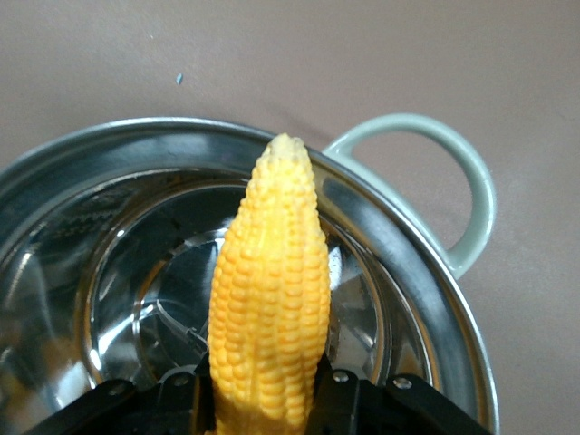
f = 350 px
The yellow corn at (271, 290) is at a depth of 0.113 m.
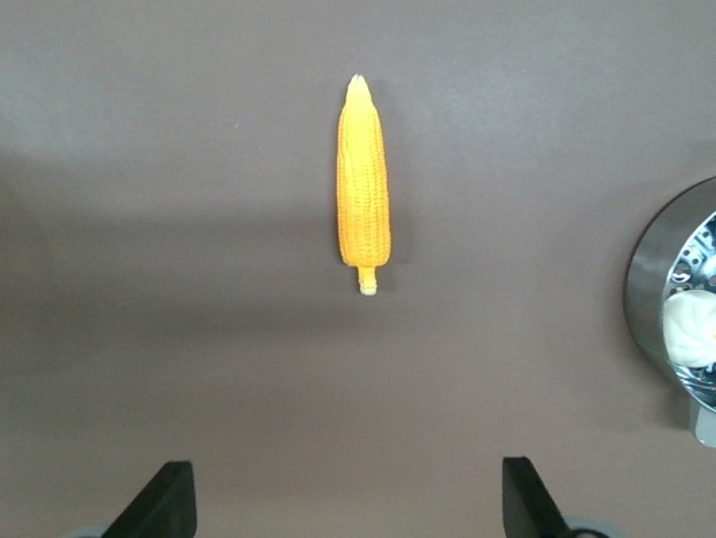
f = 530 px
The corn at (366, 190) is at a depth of 0.487 m.
